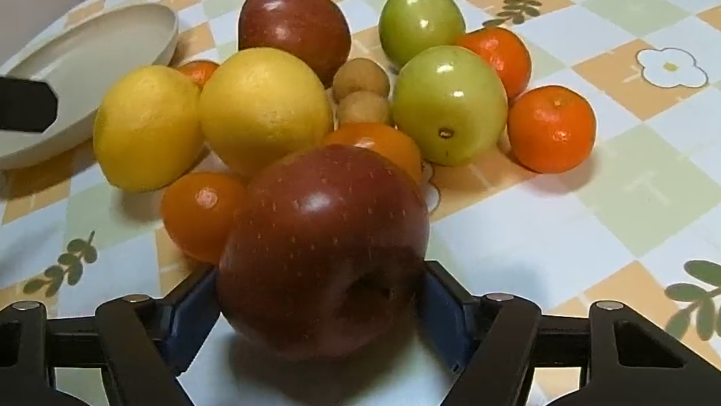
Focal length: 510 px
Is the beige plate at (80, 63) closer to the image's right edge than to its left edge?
no
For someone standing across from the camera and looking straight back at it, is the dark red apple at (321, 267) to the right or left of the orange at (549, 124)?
right
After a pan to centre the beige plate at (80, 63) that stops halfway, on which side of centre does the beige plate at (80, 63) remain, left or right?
left
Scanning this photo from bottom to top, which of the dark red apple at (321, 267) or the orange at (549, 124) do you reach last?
the orange
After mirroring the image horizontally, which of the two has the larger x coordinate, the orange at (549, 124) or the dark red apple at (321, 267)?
the dark red apple
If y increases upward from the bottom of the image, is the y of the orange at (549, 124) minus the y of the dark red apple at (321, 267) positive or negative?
positive
